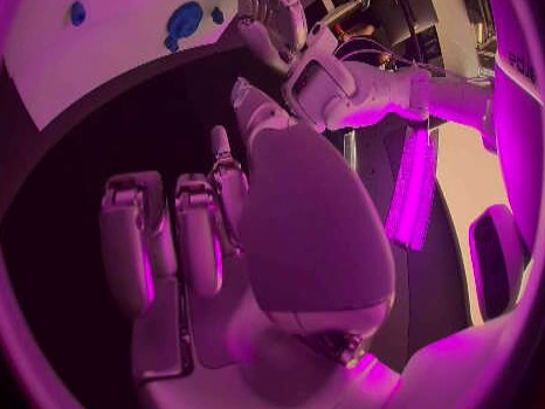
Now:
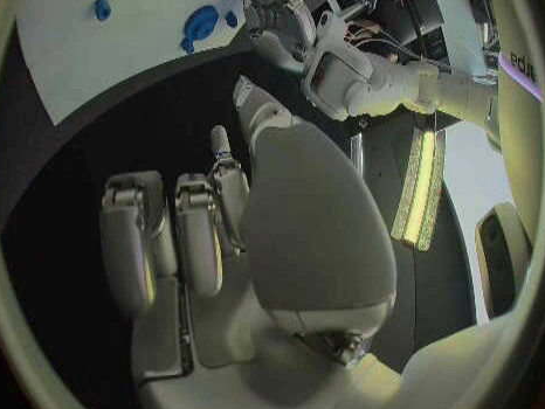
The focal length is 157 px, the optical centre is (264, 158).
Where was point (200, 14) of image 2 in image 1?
[183, 11]
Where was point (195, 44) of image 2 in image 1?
[180, 42]
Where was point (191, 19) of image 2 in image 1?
[173, 16]
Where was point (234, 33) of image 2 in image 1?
[222, 29]
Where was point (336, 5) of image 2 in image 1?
[329, 1]
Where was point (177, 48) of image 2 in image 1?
[161, 46]
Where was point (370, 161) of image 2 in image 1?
[363, 158]
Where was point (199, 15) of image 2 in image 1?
[182, 13]
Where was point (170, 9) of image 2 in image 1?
[150, 8]
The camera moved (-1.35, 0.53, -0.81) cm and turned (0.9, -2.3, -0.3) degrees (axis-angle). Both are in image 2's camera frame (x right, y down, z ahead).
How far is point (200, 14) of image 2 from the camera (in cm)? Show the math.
In image 1: (183, 11)
Lens distortion: too large to triangulate
Depth by eye ≈ 18.8 cm
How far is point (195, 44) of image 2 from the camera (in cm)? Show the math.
In image 1: (180, 42)
Lens distortion: too large to triangulate
Depth by eye ≈ 26.6 cm
